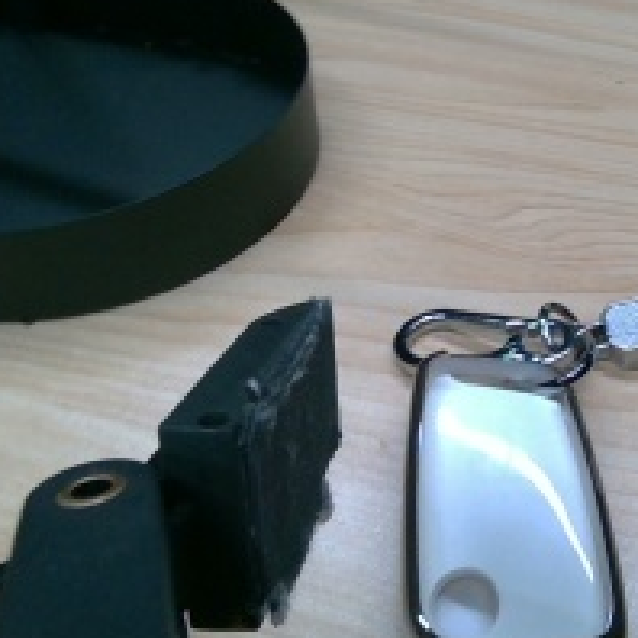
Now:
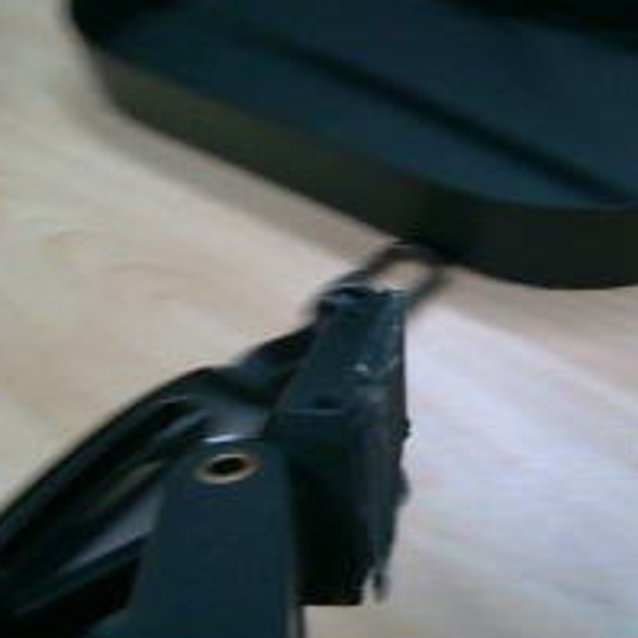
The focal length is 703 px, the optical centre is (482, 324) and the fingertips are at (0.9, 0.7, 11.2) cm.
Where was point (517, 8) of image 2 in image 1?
[58, 25]
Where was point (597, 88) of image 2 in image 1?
[136, 101]
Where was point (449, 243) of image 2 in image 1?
out of view
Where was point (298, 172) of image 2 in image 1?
out of view
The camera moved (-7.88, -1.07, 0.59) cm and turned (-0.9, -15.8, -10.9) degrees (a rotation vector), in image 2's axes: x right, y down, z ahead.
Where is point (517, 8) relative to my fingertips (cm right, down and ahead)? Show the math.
Match in image 1: (58, 25)
Lens distortion: small
Without the rotation = (58, 25) rotated by (0.9, 15.8, 10.9) degrees = (343, -7)
Disparity in x = 343 - 517 = -174 px
Pixels from centre = 343 - 482 = -139 px
Depth = (focal length × move right - pixels from centre × move ahead) / disparity = (703 × (-7.88) - (-139) × 0.59) / (-174) = (-5539.64 - (-82.01)) / (-174) = -5457.63 / (-174) = 31.4 cm
Right of the camera = (x - centre x) × depth / focal length = (517 - 482) × 31.4 / 703 = 1.6 cm
Down from the camera = (y - centre y) × depth / focal length = (8 - 324) × 31.4 / 703 = -14.1 cm
From the fingertips = (right, down, depth) - fingertips = (1.6, -14.1, 31.4) - (0.9, 0.7, 11.2) = (0.7, -14.8, 20.2) cm
Would the fingertips close on that exact spot? no
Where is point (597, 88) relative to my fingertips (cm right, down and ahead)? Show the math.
Match in image 1: (136, 101)
Lens distortion: small
Without the rotation = (136, 101) rotated by (0.9, 15.8, 10.9) degrees = (395, 68)
Disparity in x = 395 - 597 = -202 px
Pixels from centre = 395 - 482 = -87 px
Depth = (focal length × move right - pixels from centre × move ahead) / disparity = (703 × (-7.88) - (-87) × 0.59) / (-202) = (-5539.64 - (-51.33)) / (-202) = -5488.31 / (-202) = 27.2 cm
Right of the camera = (x - centre x) × depth / focal length = (597 - 482) × 27.2 / 703 = 4.4 cm
Down from the camera = (y - centre y) × depth / focal length = (88 - 324) × 27.2 / 703 = -9.1 cm
From the fingertips = (right, down, depth) - fingertips = (4.4, -9.1, 27.2) - (0.9, 0.7, 11.2) = (3.5, -9.8, 16.0) cm
Would the fingertips close on that exact spot? no
